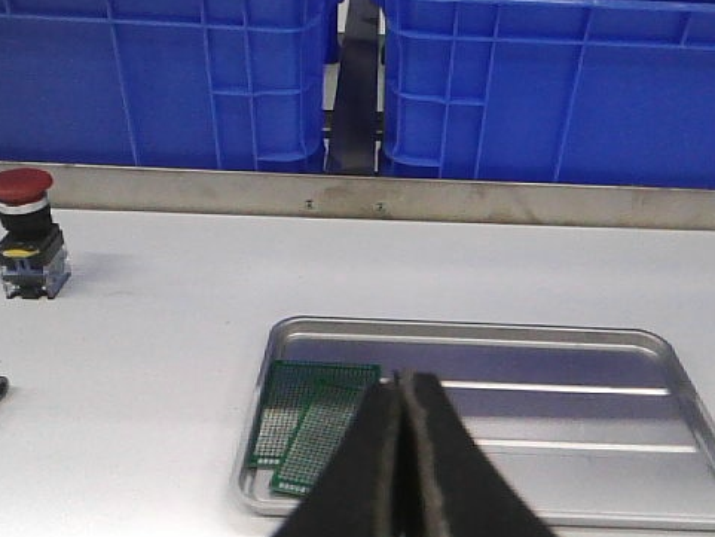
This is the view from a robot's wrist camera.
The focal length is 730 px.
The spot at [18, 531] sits 32.4 cm from the camera.
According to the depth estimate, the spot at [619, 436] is 37.4 cm from the camera.
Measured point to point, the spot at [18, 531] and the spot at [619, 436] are 28.2 cm apart.
